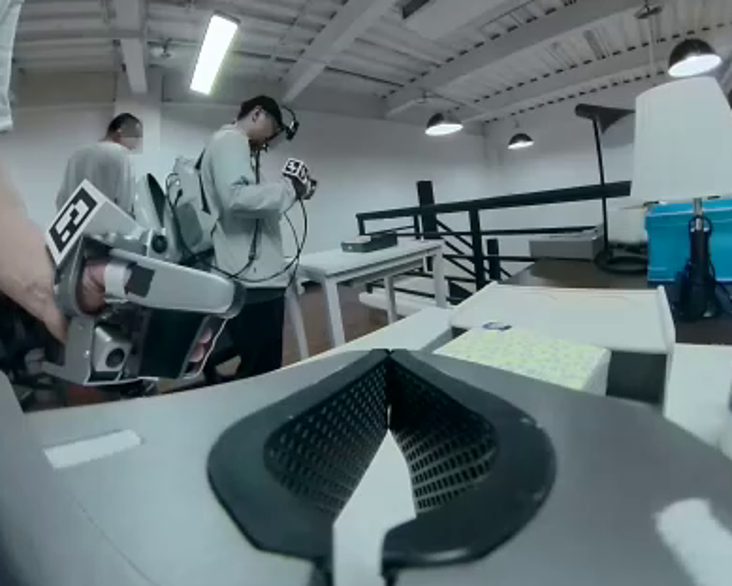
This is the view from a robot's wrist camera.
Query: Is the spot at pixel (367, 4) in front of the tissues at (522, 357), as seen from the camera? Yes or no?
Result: no
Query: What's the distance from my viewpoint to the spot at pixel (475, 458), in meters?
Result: 0.074 meters
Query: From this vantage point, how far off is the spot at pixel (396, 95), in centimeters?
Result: 370.0 centimeters
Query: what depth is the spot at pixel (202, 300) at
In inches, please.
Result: 6.6 inches
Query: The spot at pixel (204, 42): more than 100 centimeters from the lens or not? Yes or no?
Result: yes
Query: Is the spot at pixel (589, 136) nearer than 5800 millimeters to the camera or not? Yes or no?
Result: yes
